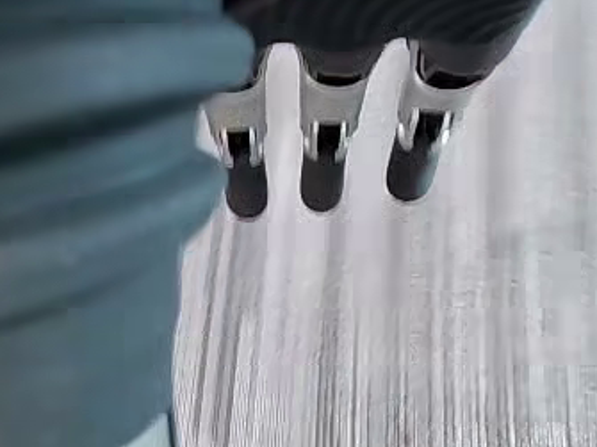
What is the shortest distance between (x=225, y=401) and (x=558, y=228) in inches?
15.97

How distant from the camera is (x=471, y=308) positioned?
567mm

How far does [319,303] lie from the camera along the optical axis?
1.996 ft

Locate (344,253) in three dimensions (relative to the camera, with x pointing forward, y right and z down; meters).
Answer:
(0.618, 0.053, 0.035)

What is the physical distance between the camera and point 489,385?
21.29 inches

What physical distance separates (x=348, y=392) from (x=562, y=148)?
348 millimetres

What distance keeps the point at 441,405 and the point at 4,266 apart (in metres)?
0.56

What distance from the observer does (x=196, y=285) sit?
655 mm

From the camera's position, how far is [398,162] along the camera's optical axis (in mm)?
168

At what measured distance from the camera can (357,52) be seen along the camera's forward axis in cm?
10.2

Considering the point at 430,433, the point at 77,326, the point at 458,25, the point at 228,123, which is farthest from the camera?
the point at 430,433

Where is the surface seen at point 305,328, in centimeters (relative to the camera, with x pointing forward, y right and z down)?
(60.4, 0.7, 11.9)

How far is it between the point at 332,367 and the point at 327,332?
3.9 centimetres

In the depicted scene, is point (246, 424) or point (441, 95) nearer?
point (441, 95)

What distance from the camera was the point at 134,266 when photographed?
0.05 metres

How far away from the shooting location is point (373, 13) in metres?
0.08

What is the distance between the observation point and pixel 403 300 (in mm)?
586

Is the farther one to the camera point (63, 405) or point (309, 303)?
point (309, 303)

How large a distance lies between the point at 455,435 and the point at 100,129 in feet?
1.84

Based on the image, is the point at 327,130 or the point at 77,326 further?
the point at 327,130

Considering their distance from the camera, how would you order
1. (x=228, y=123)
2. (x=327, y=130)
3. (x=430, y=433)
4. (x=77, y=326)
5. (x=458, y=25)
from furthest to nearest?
1. (x=430, y=433)
2. (x=327, y=130)
3. (x=228, y=123)
4. (x=458, y=25)
5. (x=77, y=326)

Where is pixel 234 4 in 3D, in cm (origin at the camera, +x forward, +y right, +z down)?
(6.4, -0.8, -2.6)
